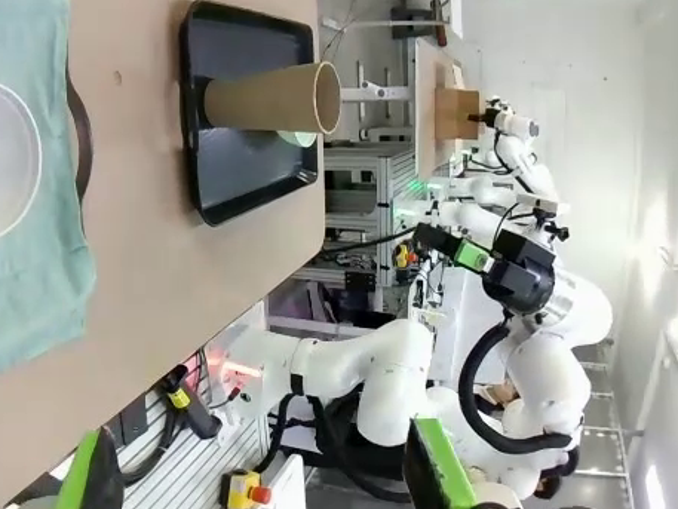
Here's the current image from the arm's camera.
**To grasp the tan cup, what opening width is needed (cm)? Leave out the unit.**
7.0

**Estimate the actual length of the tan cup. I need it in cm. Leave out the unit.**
17.1

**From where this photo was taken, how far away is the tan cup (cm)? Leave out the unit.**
58.8

